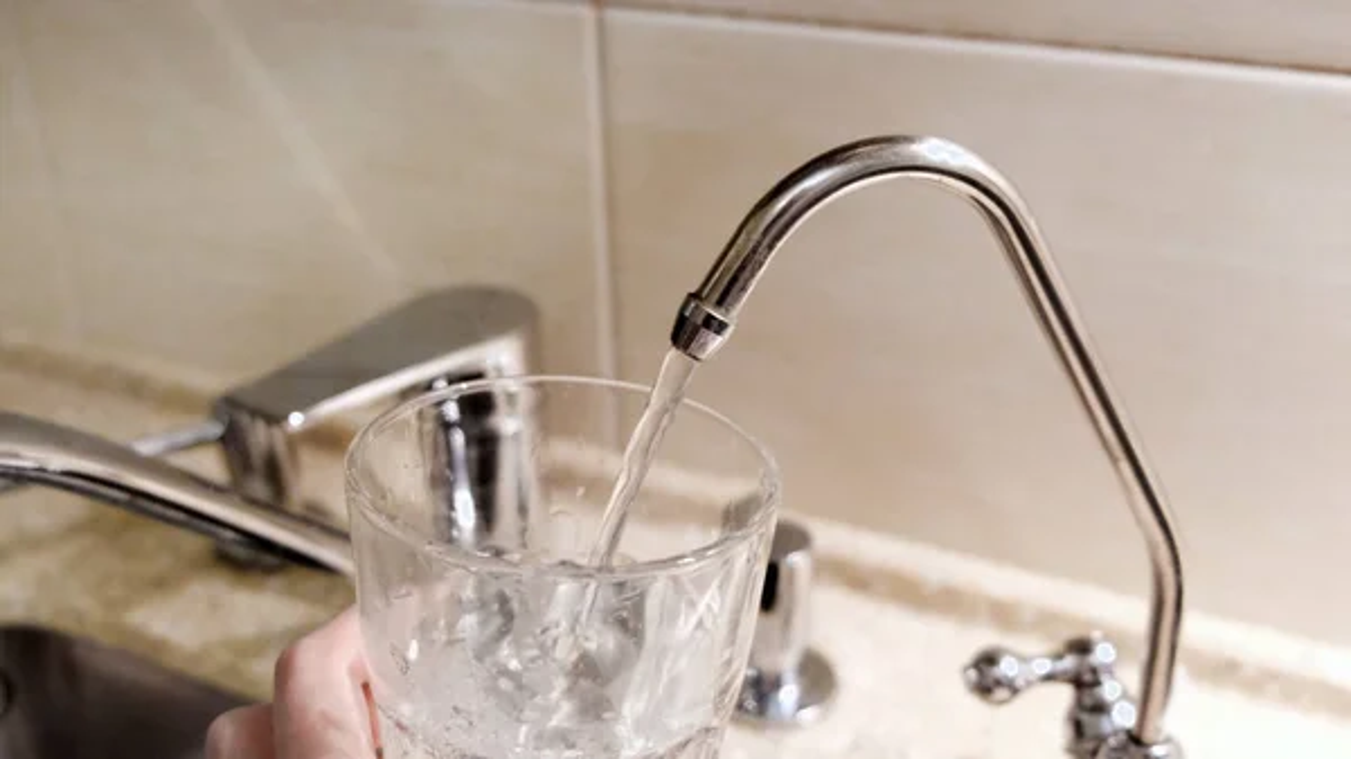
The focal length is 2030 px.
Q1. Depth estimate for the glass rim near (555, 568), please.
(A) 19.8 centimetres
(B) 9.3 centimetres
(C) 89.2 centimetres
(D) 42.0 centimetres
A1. D

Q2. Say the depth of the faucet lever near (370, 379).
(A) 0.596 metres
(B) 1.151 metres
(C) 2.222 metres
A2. A

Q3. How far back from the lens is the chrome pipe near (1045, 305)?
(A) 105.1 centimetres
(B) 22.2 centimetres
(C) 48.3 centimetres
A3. C

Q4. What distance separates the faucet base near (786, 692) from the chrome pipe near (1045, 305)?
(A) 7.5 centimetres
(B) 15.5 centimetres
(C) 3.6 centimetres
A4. B

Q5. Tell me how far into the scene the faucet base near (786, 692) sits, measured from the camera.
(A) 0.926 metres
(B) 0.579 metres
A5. B

